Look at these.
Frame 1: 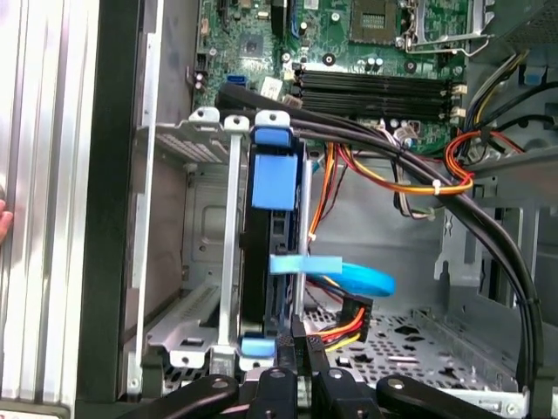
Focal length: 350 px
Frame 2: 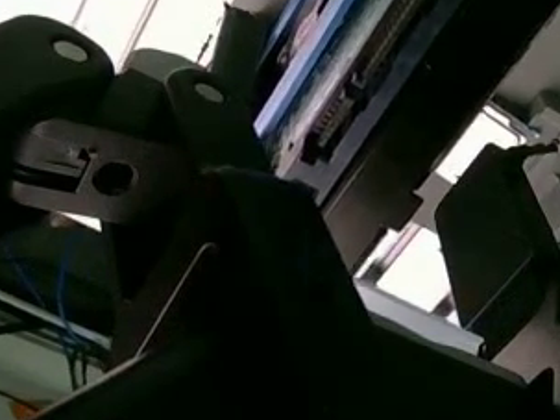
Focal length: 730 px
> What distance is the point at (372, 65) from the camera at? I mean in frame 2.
12.0 cm
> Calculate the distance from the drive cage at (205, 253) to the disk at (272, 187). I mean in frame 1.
17.5 cm
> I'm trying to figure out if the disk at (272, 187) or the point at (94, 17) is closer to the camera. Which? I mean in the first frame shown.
the disk at (272, 187)
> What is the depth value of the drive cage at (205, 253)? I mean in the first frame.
32.7 cm
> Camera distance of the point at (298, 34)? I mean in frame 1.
30.9 cm
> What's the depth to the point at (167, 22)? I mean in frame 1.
24.1 cm
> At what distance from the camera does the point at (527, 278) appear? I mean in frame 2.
12.0 cm
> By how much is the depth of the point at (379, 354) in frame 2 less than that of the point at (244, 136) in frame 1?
10.2 cm
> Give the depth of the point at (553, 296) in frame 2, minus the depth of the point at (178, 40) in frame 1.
-15.4 cm
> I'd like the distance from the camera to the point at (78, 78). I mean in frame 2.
9.9 cm
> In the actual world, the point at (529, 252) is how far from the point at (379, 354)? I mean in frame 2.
5.4 cm
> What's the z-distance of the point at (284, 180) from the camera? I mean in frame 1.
17.3 cm
